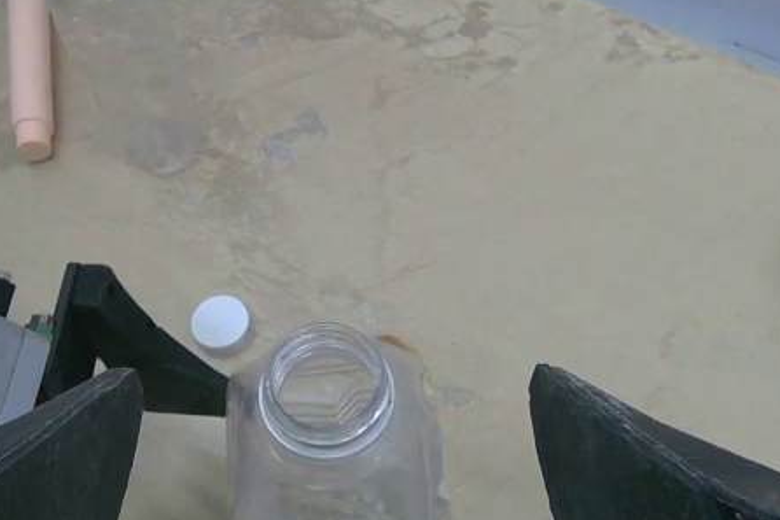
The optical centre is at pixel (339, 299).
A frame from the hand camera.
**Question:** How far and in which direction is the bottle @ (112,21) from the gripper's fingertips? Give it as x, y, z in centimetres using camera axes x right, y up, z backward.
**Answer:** [-13.6, 18.6, -26.5]

